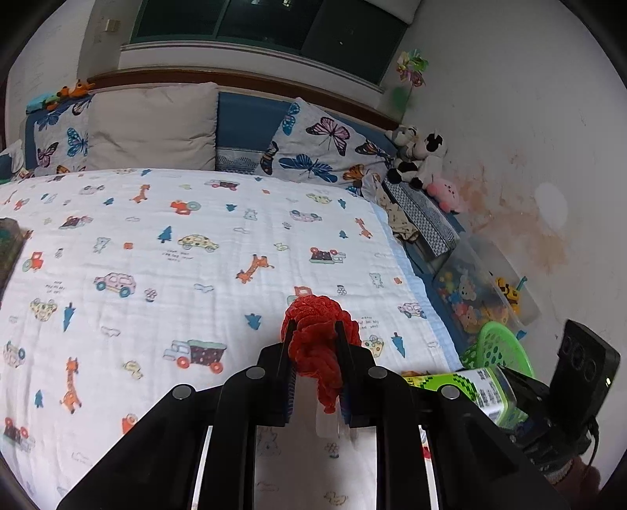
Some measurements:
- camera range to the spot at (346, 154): 100.2 cm.
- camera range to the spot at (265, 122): 90.8 cm.
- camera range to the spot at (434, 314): 31.8 cm.
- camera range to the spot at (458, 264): 76.8 cm.
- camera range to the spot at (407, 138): 110.2 cm.
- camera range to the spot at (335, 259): 32.7 cm.
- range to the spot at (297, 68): 124.7 cm.
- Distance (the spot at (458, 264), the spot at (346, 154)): 67.1 cm.
